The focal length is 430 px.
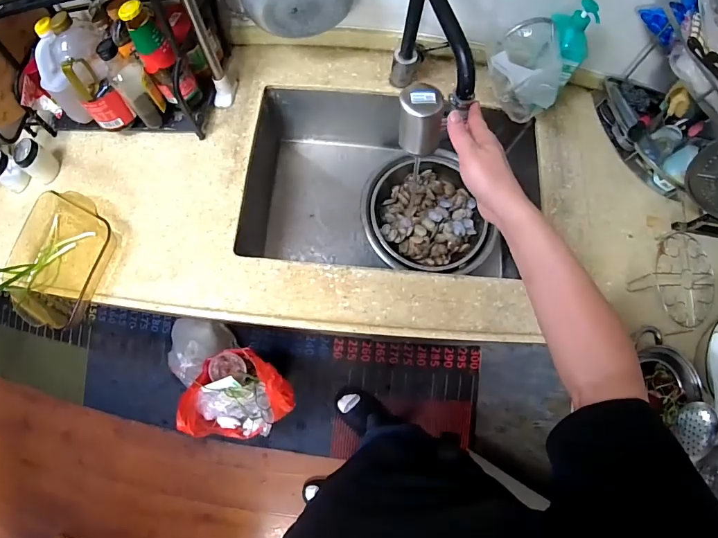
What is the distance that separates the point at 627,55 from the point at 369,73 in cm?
57.0

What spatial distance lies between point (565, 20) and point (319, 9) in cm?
42.5

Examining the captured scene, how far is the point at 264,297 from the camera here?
27.37 inches

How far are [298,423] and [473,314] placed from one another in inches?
36.20

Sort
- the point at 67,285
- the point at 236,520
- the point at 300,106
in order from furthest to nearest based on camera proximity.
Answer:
the point at 236,520
the point at 300,106
the point at 67,285

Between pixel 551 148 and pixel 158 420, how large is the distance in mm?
1478

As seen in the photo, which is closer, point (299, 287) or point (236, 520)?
point (299, 287)

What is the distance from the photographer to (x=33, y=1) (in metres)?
0.432

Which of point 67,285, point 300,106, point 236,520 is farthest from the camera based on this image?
point 236,520

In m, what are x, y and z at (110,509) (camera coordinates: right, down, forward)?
(-0.931, 0.913, 1.221)

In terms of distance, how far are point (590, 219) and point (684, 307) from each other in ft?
0.879

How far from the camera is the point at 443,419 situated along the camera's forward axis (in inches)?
57.77

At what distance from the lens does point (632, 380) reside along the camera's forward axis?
353mm

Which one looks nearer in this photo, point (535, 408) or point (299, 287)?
point (299, 287)

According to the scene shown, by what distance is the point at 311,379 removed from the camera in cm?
147.2

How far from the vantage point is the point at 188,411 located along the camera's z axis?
1000 mm

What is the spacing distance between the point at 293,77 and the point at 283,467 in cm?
121.7

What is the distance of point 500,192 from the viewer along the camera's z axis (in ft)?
1.411

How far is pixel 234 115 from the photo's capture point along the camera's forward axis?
0.765 meters

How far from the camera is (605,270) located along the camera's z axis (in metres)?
0.727

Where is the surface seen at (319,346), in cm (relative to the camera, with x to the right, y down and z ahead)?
(-13.5, 27.0, 146.8)

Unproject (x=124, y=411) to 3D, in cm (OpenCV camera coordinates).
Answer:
(-85.9, 52.9, 133.4)
